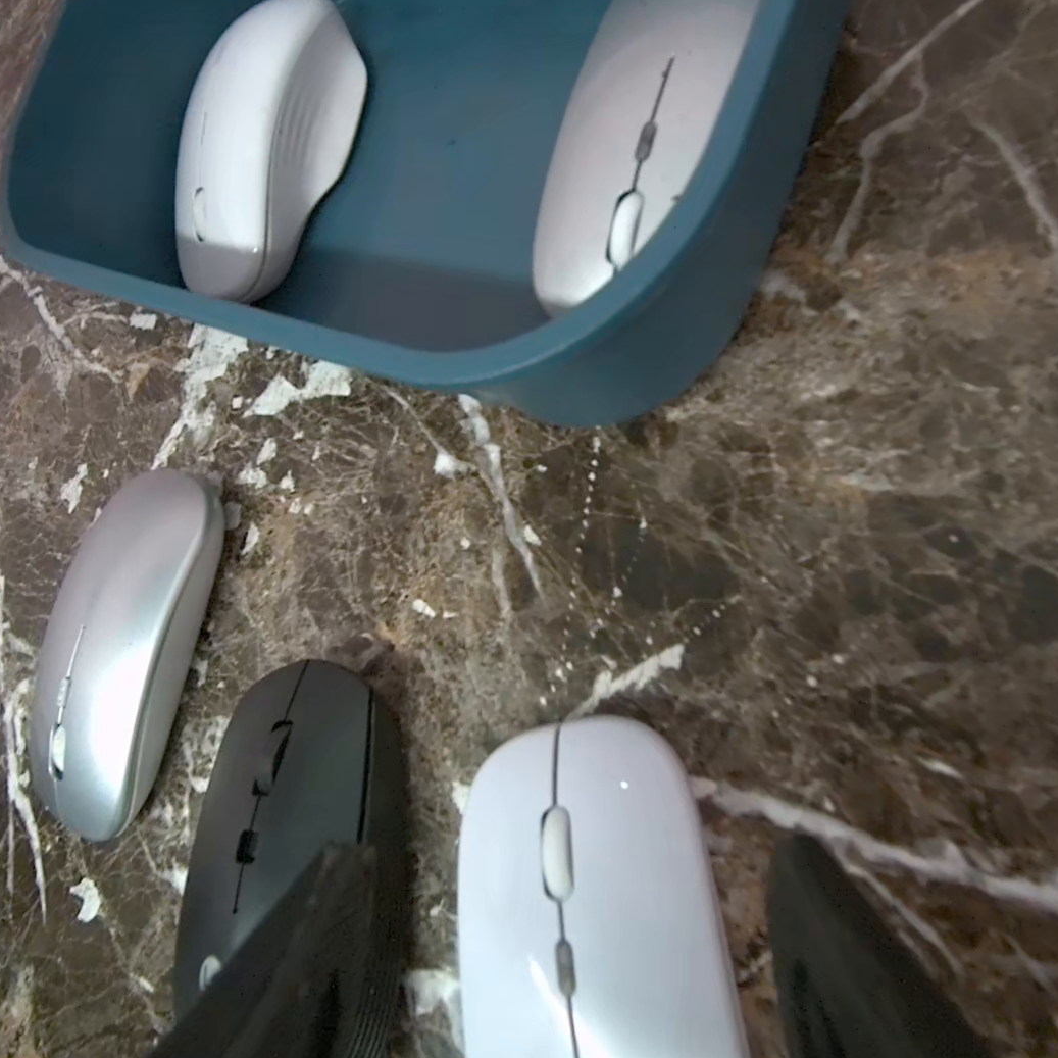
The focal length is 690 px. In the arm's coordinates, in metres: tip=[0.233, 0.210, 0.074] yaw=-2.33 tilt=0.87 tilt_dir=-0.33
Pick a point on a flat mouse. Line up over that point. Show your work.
Flat mouse: pixel (590, 935)
Going straight down, the gripper lands at: (664, 836)
Error right in the image: about -0.015 m
Error up in the image: about -0.017 m
Image right, in the arm's axes = (cos(yaw), sin(yaw)) = (cos(-2.33), sin(-2.33)) = (-0.688, -0.725)
Image up, in the arm's axes = (-sin(yaw), cos(yaw)) = (0.725, -0.688)
Move = error right * image right + error up * image up = -0.015 * (-0.688, -0.725) + (-0.017) * (0.725, -0.688) = (-0.002, 0.023) m
New position = tip + move = (0.233, 0.210) + (-0.002, 0.023) = (0.231, 0.233) m
Length of the move = sqrt((-0.002)^2 + 0.023^2) = 0.023 m
Already lined up (within 0.02 m)? 0.023 >= 0.02, so no
